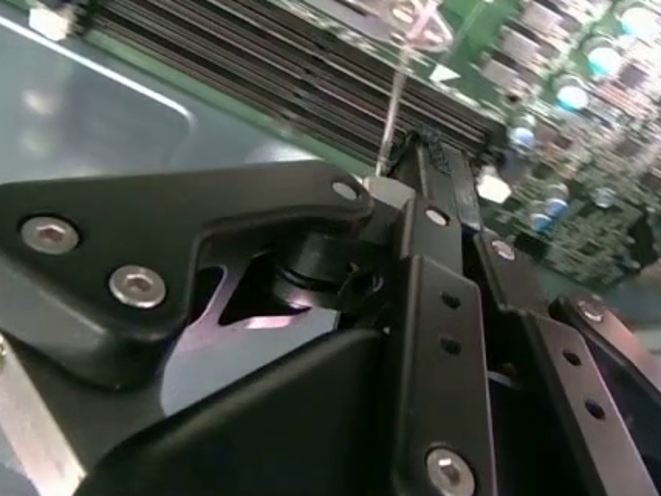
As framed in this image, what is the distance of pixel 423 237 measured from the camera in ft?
0.360

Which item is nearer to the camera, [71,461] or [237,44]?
[71,461]

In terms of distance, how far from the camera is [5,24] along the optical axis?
206mm

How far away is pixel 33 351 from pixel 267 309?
43 mm

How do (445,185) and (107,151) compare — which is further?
(107,151)

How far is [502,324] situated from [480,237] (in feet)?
0.087

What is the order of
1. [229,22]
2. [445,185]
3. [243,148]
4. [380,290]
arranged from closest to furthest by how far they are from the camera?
[380,290] → [445,185] → [229,22] → [243,148]

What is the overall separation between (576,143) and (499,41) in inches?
1.88

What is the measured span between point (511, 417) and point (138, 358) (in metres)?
0.050

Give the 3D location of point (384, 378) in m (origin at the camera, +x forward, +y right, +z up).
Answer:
(0.079, 0.007, -0.017)

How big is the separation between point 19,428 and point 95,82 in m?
0.161

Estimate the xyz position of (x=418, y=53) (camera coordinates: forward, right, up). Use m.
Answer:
(0.190, 0.028, 0.062)

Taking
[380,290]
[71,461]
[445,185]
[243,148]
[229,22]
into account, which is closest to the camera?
[71,461]

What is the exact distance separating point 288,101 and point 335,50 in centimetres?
2.7

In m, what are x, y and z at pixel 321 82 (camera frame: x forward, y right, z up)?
(0.204, -0.003, 0.055)

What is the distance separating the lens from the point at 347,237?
109mm

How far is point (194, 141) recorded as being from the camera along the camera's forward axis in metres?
0.213

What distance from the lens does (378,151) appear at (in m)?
0.219

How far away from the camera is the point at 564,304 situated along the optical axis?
117 millimetres

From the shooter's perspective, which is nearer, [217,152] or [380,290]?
[380,290]

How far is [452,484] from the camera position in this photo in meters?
0.063

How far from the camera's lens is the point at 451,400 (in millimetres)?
73

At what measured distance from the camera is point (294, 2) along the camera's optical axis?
0.610 feet
